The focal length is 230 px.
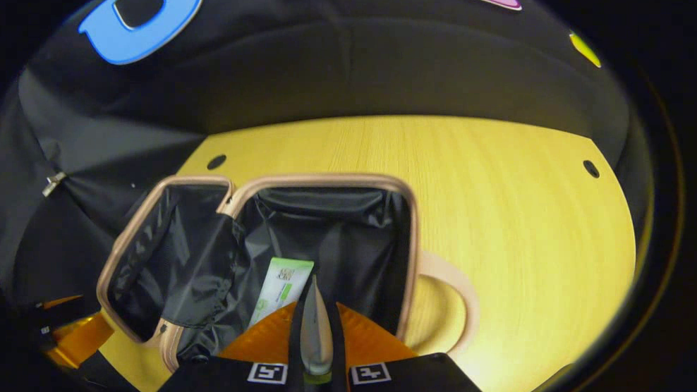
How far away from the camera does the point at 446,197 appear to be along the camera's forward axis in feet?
1.004

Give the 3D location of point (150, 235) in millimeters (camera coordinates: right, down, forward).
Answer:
(-319, 70, 259)

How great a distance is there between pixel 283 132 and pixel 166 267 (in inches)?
15.71

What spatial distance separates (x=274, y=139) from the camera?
477mm

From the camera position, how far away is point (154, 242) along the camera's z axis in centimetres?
25.2

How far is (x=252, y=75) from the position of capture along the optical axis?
326 millimetres

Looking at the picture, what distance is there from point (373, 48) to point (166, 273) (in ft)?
1.599

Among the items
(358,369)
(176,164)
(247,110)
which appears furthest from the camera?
(176,164)

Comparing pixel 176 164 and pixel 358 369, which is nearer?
pixel 358 369

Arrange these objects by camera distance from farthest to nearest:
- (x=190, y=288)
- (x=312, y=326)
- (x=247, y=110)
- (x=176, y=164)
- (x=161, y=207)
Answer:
(x=176, y=164)
(x=247, y=110)
(x=161, y=207)
(x=190, y=288)
(x=312, y=326)

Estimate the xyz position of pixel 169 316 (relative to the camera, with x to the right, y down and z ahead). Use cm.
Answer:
(-18.2, 14.5, 14.8)

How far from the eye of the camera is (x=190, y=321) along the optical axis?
0.166m

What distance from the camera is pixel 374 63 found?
31.0 centimetres

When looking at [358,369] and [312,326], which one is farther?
[312,326]

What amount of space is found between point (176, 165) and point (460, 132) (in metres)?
0.691

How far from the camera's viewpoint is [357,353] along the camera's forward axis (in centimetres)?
7.5

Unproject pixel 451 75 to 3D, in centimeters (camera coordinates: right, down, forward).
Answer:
(18.6, -23.4, 30.8)

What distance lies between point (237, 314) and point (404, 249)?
0.696 feet

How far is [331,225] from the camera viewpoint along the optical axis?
0.293 meters

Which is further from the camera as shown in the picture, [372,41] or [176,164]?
[176,164]

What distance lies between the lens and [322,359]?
7.1 centimetres

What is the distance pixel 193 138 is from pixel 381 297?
0.627 m

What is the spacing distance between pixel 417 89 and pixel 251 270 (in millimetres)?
424
